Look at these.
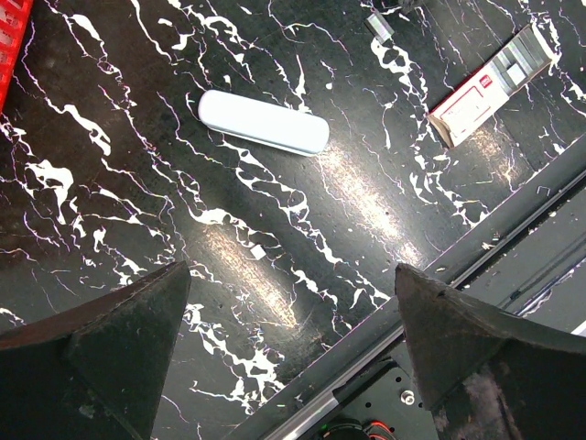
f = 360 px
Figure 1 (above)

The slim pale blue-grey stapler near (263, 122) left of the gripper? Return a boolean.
True

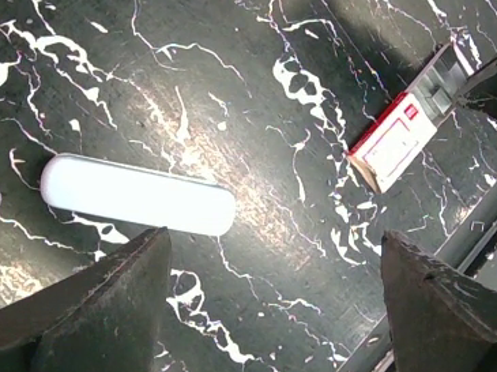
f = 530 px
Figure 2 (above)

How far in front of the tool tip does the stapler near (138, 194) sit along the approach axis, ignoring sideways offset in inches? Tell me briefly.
The stapler near (138, 194) is 3.7 inches ahead.

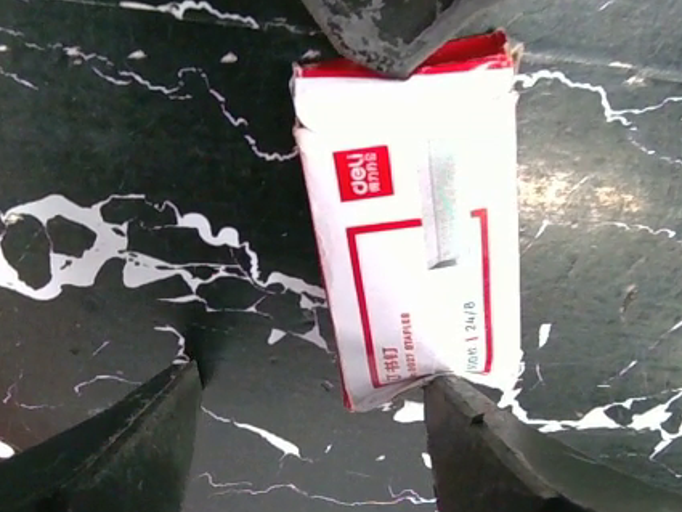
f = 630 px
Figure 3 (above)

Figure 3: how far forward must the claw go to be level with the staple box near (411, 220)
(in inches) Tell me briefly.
Approx. 0.3 inches.

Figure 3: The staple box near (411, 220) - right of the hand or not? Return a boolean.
True

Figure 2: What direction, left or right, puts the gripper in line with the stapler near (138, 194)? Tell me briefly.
Left, that's it.

